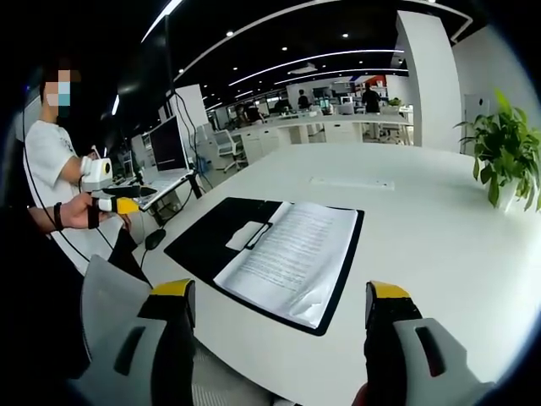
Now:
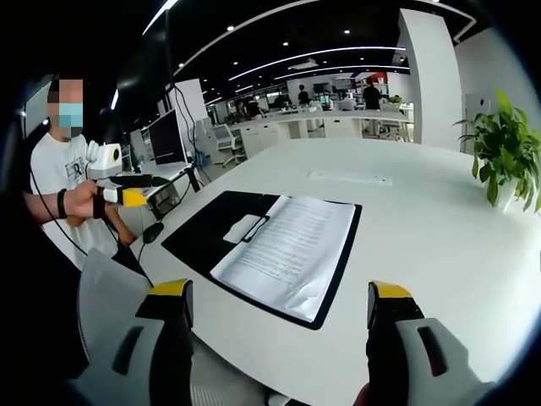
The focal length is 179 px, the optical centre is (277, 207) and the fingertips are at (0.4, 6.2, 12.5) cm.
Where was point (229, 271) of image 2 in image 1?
[232, 278]
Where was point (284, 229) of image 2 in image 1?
[287, 236]
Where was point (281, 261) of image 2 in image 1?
[284, 268]
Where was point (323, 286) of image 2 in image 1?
[326, 292]
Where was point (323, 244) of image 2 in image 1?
[326, 250]
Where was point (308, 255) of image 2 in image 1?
[311, 261]
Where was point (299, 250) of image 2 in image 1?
[302, 257]
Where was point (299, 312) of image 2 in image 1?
[303, 319]
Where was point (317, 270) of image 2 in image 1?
[320, 276]
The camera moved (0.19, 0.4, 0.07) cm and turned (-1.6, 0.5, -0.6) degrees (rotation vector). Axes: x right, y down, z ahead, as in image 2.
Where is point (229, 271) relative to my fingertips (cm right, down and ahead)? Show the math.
In image 1: (232, 278)
Lens distortion: small
Corrected for the turn = (232, 278) rotated by (1.6, -0.5, 0.6) degrees = (230, 272)
Parallax in x = 230 - 229 = 1 px, too small to triangulate
Depth by eye ≈ 31.7 cm
Right of the camera ≈ -9.2 cm
Down from the camera ≈ 12.1 cm
From the fingertips = (right, down, depth) - fingertips = (-9.2, 12.1, 31.7) - (0.4, 6.2, 12.5) = (-9.6, 5.9, 19.2) cm
If I closed now, would that point be between the fingertips? no
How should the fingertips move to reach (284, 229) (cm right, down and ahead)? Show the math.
In image 1: (287, 236)
Lens distortion: small
Corrected for the turn = (287, 236) rotated by (1.6, -0.5, 0.6) degrees = (285, 231)
Parallax in y = 231 - 229 = 2 px, too small to triangulate
Depth by eye ≈ 38.5 cm
Right of the camera = (x - centre x) × depth / focal length = (284 - 277) × 38.5 / 179 = 1.5 cm
Down from the camera = (y - centre y) × depth / focal length = (229 - 207) × 38.5 / 179 = 4.7 cm
From the fingertips = (right, down, depth) - fingertips = (1.5, 4.7, 38.5) - (0.4, 6.2, 12.5) = (1.1, -1.5, 26.0) cm
If I closed now, would that point be between the fingertips? no
